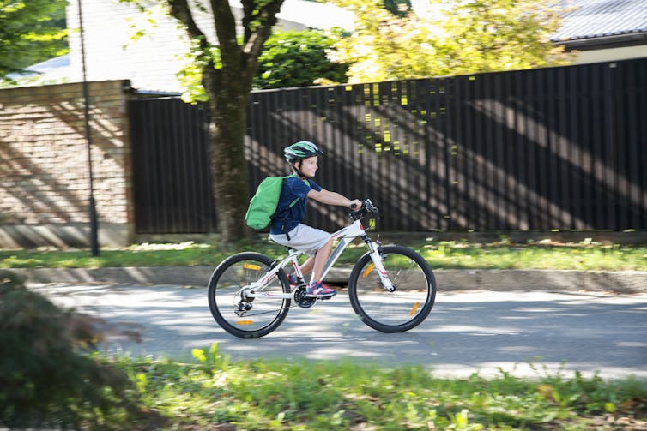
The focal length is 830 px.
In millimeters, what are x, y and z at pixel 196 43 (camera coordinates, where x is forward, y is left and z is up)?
(11781, 1804, 2458)

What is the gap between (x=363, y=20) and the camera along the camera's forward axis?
1477 centimetres

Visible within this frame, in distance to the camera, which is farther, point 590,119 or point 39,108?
point 39,108

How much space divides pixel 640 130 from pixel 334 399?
26.0 ft

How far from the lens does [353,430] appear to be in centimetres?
443

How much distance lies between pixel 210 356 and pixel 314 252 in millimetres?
1653

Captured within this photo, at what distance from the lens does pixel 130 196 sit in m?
14.3

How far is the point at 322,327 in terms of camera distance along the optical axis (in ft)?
25.3

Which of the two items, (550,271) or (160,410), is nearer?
(160,410)

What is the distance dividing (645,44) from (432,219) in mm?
9329

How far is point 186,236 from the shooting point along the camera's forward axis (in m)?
14.2

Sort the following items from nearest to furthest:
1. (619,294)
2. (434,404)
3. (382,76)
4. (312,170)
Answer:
(434,404)
(312,170)
(619,294)
(382,76)

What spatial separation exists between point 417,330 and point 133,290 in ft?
15.3

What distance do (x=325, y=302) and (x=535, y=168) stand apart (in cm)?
438

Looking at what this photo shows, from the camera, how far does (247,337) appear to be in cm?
746

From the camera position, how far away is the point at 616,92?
1130 centimetres

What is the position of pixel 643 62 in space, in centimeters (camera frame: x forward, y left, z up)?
(1113, -430, 206)

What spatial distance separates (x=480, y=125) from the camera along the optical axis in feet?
39.9

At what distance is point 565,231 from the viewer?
38.3 ft

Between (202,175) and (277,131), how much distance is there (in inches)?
62.6

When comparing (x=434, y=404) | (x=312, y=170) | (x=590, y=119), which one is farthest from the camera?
(x=590, y=119)

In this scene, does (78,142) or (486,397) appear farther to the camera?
(78,142)

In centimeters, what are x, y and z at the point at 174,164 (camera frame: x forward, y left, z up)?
(1427, 257, 87)
